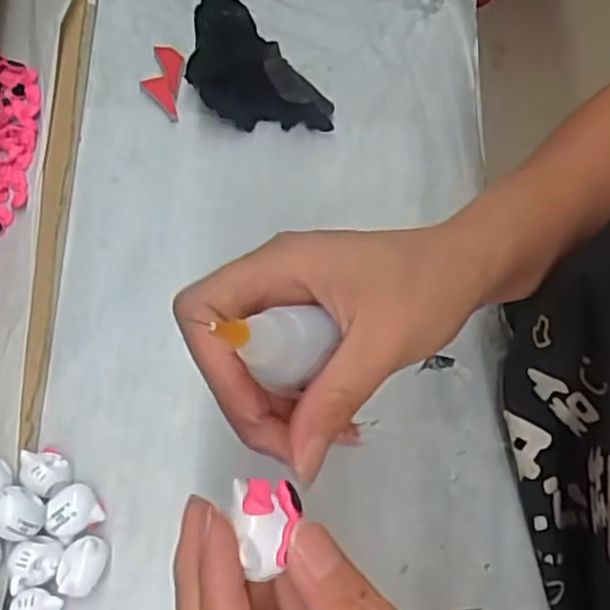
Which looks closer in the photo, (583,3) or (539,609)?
(539,609)

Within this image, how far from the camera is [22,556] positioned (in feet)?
1.02

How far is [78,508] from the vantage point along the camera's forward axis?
32.5 cm

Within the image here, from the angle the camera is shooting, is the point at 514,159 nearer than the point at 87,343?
No

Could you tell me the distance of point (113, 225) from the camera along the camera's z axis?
396 millimetres

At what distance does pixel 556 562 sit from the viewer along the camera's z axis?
327mm

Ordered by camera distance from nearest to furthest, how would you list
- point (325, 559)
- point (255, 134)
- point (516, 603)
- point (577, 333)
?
point (325, 559)
point (577, 333)
point (516, 603)
point (255, 134)

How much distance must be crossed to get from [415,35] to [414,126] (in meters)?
0.07

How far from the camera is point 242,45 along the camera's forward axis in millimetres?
423

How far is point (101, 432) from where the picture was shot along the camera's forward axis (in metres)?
0.36

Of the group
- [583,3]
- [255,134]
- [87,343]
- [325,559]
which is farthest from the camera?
[583,3]

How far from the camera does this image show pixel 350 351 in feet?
0.73

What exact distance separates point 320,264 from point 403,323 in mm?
33

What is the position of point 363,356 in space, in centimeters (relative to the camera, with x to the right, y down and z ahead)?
(1.8, 1.6, 22.2)

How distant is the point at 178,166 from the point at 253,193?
4.8 centimetres

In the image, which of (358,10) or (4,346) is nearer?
(4,346)

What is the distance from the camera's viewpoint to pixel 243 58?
418 mm

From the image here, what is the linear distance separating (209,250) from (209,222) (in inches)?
0.70

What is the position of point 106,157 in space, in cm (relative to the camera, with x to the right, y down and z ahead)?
(-11.8, -8.8, 41.6)

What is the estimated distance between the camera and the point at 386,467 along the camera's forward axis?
0.35 meters

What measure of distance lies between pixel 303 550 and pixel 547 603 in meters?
0.19

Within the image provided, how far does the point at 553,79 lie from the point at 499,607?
1510 mm

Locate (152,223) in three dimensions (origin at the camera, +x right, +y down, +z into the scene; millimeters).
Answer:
(-86, -46, 399)
